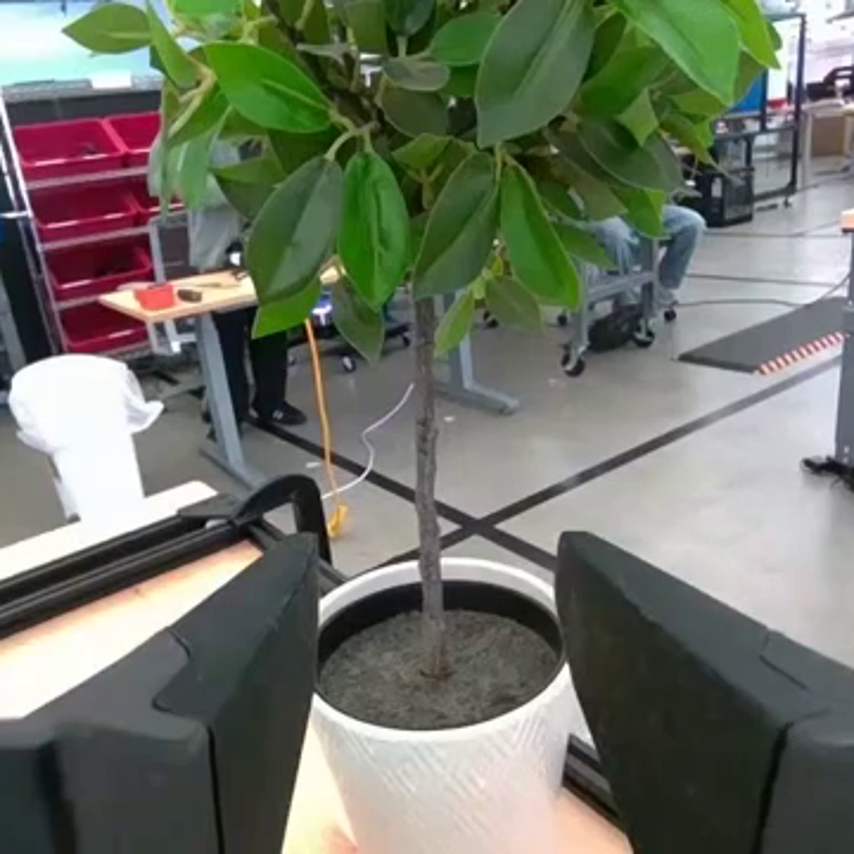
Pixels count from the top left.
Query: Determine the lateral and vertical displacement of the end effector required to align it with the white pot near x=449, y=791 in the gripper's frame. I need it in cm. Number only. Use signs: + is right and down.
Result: [+2.4, +18.3]
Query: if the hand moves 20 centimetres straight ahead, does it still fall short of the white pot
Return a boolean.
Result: False
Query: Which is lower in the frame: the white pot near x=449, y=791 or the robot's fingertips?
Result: The white pot near x=449, y=791
